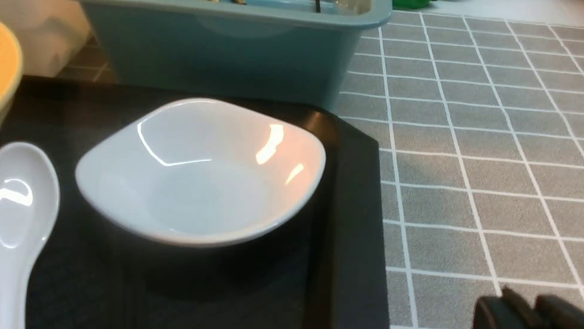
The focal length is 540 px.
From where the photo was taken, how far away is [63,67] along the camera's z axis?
495 millimetres

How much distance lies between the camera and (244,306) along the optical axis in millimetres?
279

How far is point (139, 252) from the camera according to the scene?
30.7 cm

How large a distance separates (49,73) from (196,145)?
19.0cm

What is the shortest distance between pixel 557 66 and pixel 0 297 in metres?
0.549

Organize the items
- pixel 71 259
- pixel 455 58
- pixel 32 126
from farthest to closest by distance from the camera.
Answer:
pixel 455 58
pixel 32 126
pixel 71 259

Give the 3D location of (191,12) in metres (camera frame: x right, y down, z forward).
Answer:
(-0.066, -0.100, 0.369)

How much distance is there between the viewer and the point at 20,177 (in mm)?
321

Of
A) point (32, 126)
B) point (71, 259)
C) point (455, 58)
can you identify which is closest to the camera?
point (71, 259)

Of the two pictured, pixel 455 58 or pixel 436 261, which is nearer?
pixel 436 261

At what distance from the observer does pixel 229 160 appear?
1.215ft

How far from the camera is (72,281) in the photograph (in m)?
0.288

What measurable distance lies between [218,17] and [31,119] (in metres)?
0.162

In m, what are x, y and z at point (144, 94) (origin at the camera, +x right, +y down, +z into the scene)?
(-0.114, -0.054, 0.434)

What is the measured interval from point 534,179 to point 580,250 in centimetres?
7.5

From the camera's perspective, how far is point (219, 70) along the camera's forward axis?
420mm

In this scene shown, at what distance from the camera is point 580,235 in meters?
0.347

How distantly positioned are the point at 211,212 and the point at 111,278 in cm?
6.9

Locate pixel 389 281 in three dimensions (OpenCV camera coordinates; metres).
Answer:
(0.056, 0.068, 0.306)

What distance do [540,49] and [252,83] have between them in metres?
0.370

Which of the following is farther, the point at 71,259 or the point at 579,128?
the point at 579,128

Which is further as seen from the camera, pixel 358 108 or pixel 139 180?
pixel 358 108

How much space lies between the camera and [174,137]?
36.7 cm
